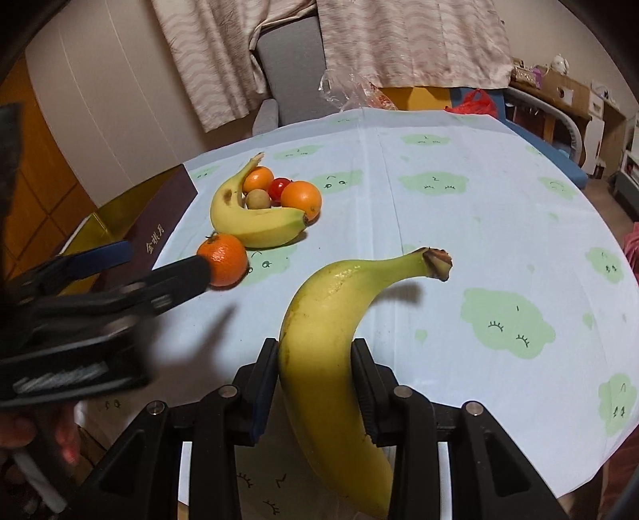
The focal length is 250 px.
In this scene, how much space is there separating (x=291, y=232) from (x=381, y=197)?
0.091 meters

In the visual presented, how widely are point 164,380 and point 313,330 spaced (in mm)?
122

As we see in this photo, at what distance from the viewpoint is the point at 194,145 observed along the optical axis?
1.109 m

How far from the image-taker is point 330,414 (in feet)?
0.286

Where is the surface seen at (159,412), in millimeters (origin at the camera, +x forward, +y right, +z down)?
(61, -51, 44)

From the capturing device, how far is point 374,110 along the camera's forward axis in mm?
384

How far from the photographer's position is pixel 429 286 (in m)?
0.142

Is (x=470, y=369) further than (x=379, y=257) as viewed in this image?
No

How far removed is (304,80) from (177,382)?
103.6 centimetres

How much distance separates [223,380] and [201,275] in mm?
68

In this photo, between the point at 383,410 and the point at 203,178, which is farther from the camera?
the point at 203,178

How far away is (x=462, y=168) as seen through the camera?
216 mm

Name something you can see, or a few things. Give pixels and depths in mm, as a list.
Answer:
- banana (340,344): 106 mm

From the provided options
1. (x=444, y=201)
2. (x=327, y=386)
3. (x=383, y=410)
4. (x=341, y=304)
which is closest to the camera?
(x=383, y=410)

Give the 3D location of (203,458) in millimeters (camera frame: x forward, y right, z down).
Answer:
(47, -29, 47)

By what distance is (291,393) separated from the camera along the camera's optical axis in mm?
95

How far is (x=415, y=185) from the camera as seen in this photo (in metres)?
0.211

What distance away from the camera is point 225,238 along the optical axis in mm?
170
